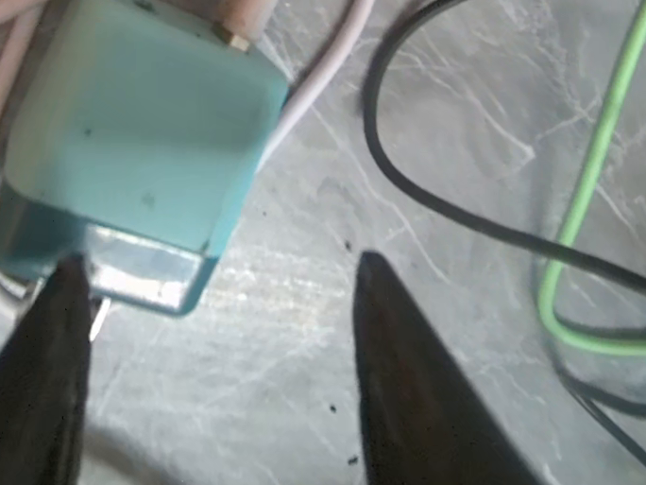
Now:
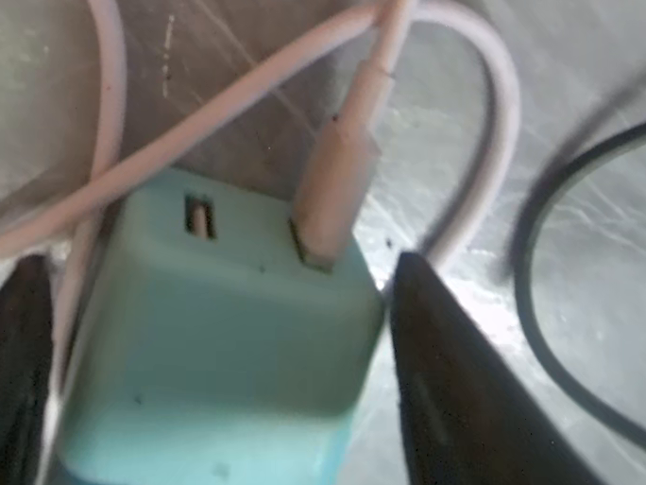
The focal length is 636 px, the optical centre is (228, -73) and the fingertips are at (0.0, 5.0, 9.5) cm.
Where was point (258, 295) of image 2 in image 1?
[195, 55]
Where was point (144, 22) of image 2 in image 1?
out of view
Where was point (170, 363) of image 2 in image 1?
[118, 104]
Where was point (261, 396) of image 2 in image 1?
[188, 138]
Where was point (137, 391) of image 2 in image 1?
[88, 125]
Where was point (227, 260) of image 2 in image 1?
[171, 26]
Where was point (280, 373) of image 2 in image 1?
[205, 121]
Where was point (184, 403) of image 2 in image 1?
[125, 139]
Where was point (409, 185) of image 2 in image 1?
[292, 23]
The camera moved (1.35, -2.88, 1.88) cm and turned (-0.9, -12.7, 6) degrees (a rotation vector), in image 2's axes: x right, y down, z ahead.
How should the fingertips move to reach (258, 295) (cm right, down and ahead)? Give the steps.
Same point in image 1: (195, 55)
Lens distortion: small
With the camera's turn undone = (195, 55) rotated by (0.9, 12.7, -6) degrees = (350, 42)
Parallax in y = 42 − 295 = -253 px
Pixels from centre = 42 − (-73) = 115 px
Depth = (focal length × move down − pixels from centre × move ahead) ÷ parallax = (636 × (-2.88) − 115 × 1.88) ÷ (-253) = (-1831.68 − 216.2) ÷ (-253) = -2047.88 ÷ (-253) = 8.1 cm
Right of the camera ≈ 0.4 cm
Down from the camera ≈ 4.4 cm
From the fingertips = (right, down, depth) − fingertips = (0.4, 4.4, 8.1) − (0.0, 5.0, 9.5) = (0.4, -0.6, -1.4) cm
Between the fingers? maybe
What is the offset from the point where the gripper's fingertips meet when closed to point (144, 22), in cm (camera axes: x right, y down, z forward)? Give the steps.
Same point in image 1: out of view, so can't triangulate
Estimated depth ≈ 10.6 cm
Right of the camera = (x − centre x) × depth ÷ focal length = (144 − 228) × 10.6 ÷ 636 = -1.4 cm
Down from the camera = (y − centre y) × depth ÷ focal length = (22 − (-73)) × 10.6 ÷ 636 = 1.6 cm
From the fingertips = (right, down, depth) − fingertips = (-1.4, 1.6, 10.6) − (0.0, 5.0, 9.5) = (-1.4, -3.4, 1.1) cm
Between the fingers? no
